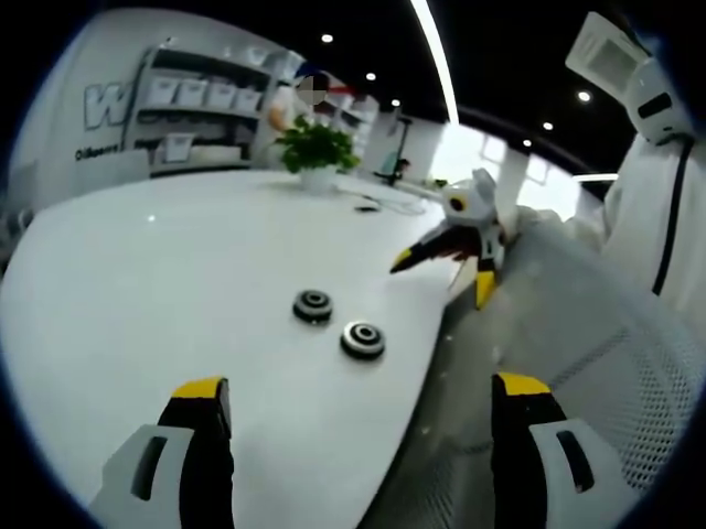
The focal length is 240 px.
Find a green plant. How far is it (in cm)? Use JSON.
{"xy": [312, 146], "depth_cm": 78.7}
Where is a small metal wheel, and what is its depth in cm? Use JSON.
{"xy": [361, 338], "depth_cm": 21.2}
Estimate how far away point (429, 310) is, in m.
0.321
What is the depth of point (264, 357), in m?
0.183
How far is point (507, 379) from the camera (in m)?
0.083
